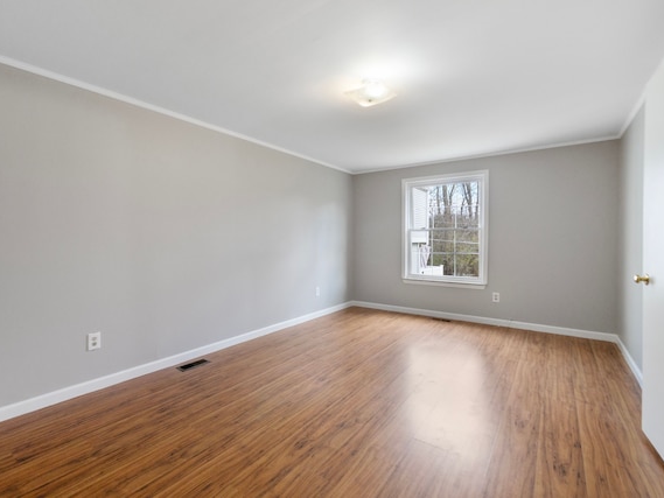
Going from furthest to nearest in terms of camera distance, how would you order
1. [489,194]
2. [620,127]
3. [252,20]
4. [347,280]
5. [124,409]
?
[347,280] > [489,194] > [620,127] > [124,409] > [252,20]

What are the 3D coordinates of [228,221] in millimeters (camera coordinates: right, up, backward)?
(-1127, 302, -3438)

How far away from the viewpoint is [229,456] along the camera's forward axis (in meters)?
1.72

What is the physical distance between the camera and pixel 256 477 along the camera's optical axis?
157 cm

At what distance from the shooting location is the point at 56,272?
7.32ft

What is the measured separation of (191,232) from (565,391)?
136 inches

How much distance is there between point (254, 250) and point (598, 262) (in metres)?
3.99

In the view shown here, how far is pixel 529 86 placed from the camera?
8.14 feet

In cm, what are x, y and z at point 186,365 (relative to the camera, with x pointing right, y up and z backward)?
(-136, -108, -295)

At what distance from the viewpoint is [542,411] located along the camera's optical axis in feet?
7.35

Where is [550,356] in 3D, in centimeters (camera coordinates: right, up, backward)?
(217, -107, -329)

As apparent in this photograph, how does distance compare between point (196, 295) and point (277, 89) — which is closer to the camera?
point (277, 89)

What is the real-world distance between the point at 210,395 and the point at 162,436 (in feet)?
1.69

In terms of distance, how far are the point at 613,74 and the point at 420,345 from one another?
2.79m

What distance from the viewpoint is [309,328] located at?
4207 mm

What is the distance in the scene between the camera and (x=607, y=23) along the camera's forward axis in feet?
5.82

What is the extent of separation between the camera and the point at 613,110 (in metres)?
2.97

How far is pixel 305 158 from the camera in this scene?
454 centimetres

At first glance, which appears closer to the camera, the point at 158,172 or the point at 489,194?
the point at 158,172

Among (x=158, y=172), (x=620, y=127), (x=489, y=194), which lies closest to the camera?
(x=158, y=172)

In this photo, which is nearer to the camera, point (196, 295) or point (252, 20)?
point (252, 20)

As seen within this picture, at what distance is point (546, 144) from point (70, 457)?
17.1ft

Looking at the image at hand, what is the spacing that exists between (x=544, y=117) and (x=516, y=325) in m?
2.60
